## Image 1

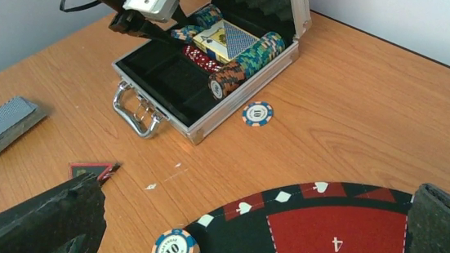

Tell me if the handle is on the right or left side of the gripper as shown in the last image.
left

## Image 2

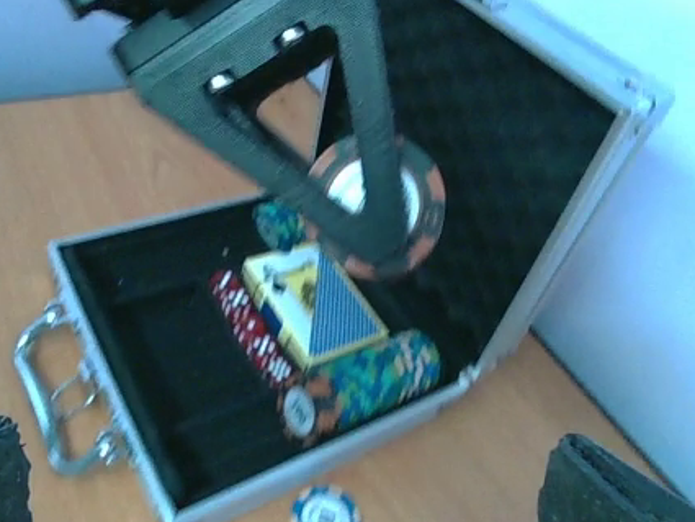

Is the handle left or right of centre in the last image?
left

